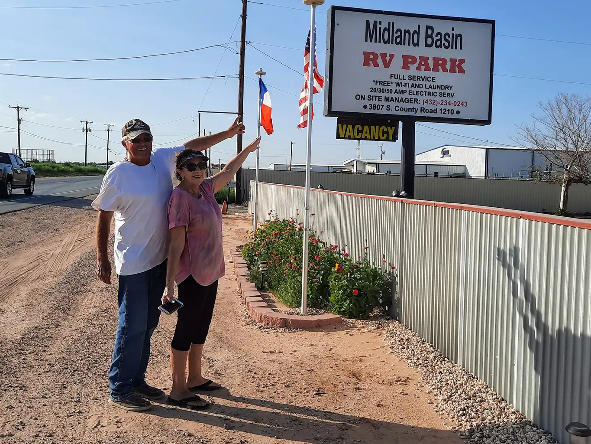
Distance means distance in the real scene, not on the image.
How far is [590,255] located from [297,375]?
250 centimetres

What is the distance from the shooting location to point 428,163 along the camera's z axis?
217ft

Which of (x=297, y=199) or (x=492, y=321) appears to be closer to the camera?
(x=492, y=321)

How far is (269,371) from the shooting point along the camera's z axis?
192 inches

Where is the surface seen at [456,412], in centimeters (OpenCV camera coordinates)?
(109, 129, 403)

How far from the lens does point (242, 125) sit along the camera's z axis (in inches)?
174

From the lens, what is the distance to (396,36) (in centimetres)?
878

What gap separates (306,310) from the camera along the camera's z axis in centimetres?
661

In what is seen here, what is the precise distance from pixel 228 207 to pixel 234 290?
17076 mm

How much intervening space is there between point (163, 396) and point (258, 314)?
2.40 meters

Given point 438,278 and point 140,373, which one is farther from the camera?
point 438,278

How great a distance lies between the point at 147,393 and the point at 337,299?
2.94 metres

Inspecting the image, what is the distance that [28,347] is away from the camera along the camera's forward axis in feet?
16.9

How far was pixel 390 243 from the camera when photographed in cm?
647

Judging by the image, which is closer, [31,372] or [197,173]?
[197,173]

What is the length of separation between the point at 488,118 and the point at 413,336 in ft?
15.6

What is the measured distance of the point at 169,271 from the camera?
3.72m

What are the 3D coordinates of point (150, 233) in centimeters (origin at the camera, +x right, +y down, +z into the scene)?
(-95, 8, 380)

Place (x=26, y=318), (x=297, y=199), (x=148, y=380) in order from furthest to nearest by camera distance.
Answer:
(x=297, y=199)
(x=26, y=318)
(x=148, y=380)

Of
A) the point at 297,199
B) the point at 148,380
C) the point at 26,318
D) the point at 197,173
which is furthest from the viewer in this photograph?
the point at 297,199

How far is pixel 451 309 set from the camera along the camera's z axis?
16.3 ft

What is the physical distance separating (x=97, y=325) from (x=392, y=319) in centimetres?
310

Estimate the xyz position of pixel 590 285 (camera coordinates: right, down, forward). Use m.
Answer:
(1.57, 0.34, 3.15)
